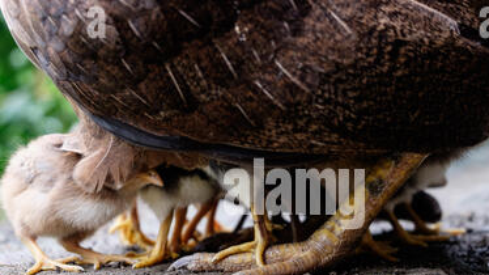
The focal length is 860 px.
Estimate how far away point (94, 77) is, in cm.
34.1
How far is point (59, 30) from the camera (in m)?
0.336
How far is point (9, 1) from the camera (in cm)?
35.7
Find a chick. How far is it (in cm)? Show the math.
Location: (177, 208)
Edge pixels: (148, 266), (195, 169)
Apparent span = sqrt((195 - 148)^2 + (266 - 169)^2) = 108 px
True span: about 5.5 cm
Depth = focal length * true span / apparent span = 860 * 5.5 / 108 = 43.8 cm
